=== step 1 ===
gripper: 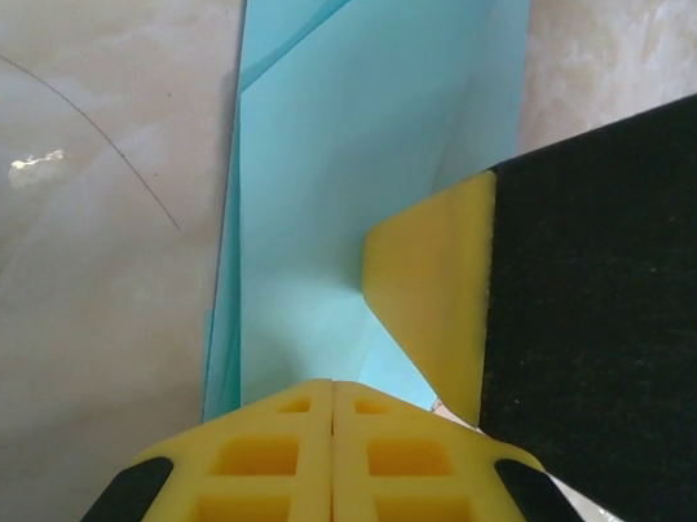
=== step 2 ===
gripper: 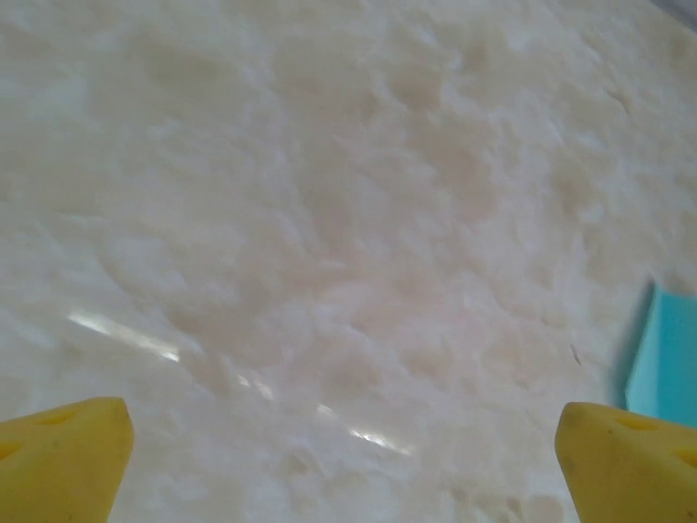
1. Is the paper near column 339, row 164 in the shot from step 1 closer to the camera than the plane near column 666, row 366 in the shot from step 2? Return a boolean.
True
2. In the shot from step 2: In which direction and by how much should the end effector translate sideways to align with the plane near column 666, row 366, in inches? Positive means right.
8.9
